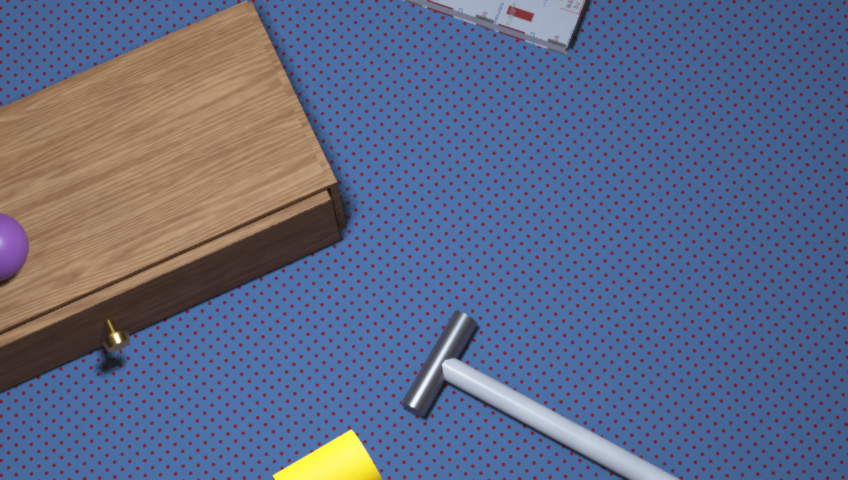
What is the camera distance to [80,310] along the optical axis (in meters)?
2.740

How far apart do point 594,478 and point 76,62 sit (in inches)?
27.61

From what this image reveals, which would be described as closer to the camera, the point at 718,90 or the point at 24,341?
the point at 24,341

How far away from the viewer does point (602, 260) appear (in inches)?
113.62

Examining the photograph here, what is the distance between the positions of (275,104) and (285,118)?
0.018 metres

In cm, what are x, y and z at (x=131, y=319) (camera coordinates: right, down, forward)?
(-29.4, 8.0, 283.1)

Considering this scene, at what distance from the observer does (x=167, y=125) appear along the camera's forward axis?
109.54 inches

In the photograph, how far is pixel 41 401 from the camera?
2.863 metres

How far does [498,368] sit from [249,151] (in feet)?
1.115

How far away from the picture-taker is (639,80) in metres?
2.942

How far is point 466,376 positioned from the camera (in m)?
2.829

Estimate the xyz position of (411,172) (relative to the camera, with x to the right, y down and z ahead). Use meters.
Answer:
(-0.013, -0.070, 2.921)

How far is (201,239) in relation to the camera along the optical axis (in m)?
2.747

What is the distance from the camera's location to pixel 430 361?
9.304ft

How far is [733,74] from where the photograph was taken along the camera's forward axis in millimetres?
2940

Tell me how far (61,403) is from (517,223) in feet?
1.643

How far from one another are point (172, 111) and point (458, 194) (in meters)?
0.321

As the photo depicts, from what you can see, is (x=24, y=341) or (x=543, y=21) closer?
(x=24, y=341)

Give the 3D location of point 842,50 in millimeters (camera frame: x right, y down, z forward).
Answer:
(437, -198, 2944)

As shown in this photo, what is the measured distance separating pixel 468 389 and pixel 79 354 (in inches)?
15.63
